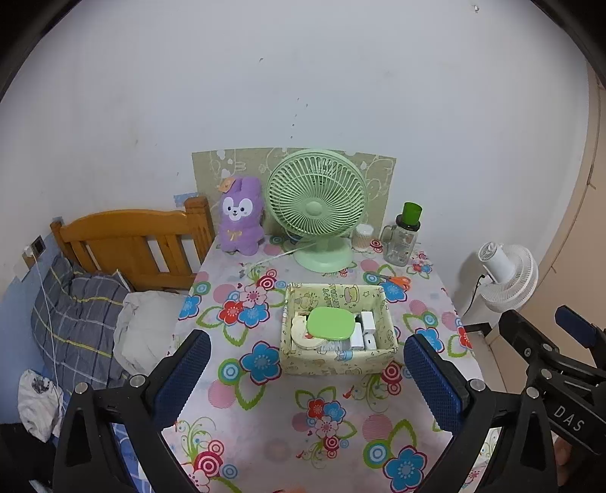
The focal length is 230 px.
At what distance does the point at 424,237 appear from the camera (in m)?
0.776

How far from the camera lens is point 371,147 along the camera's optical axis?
0.577 m

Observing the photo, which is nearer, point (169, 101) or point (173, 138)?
point (169, 101)

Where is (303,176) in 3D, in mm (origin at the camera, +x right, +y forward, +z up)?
(-5, 421, 170)

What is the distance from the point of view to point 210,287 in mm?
572

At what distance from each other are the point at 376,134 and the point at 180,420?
809 millimetres

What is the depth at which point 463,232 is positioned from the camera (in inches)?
29.66

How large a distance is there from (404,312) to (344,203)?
30.4 cm

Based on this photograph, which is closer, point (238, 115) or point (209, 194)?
point (238, 115)

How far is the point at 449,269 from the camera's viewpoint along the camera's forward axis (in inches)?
34.54

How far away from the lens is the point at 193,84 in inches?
16.93

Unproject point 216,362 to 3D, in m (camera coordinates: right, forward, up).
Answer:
(-0.180, 0.417, -0.196)

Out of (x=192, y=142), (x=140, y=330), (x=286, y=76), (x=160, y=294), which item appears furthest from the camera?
(x=160, y=294)

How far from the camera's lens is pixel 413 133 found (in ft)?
1.764

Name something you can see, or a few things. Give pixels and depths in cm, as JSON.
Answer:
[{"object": "pale yellow patterned box", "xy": [337, 362], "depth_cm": 36.1}, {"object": "wooden bed", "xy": [133, 243], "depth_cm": 72.6}, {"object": "green oval lid", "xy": [330, 322], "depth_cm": 43.9}, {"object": "green desk fan", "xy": [316, 205], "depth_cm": 45.6}]

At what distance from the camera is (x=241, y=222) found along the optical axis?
0.616 metres

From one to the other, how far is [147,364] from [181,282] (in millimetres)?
435

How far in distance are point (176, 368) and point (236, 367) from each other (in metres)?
0.384
